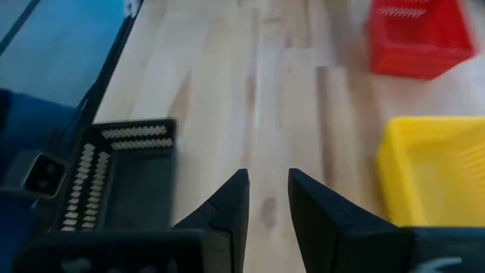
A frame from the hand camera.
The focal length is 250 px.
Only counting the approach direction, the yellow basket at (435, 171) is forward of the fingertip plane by sixteen centimetres.
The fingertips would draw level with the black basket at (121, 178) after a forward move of seventeen centimetres.
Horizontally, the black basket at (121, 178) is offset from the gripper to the left.
